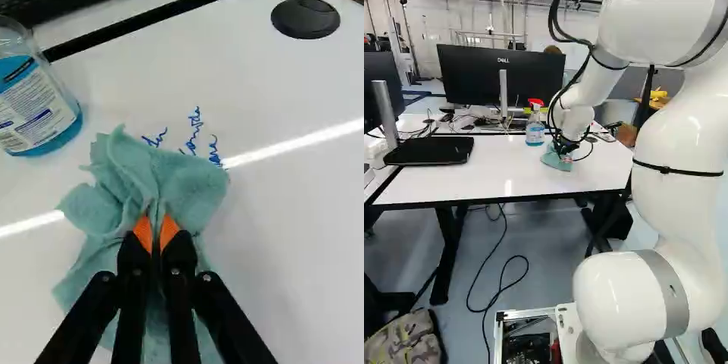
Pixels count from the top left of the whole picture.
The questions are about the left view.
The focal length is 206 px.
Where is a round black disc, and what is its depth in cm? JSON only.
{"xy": [306, 16], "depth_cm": 27.9}
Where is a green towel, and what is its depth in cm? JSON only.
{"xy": [110, 183], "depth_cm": 17.4}
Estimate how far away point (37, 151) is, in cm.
26.3
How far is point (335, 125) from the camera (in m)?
0.23
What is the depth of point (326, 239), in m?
0.19
